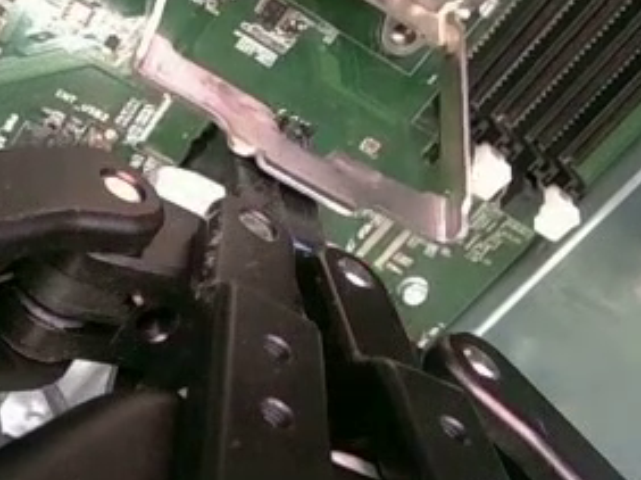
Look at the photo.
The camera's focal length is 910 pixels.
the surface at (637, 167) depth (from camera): 21.6 cm
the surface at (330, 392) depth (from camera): 11.2 cm
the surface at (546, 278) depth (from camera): 22.7 cm
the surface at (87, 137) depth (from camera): 19.8 cm
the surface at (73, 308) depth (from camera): 10.7 cm
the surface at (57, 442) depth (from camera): 7.4 cm
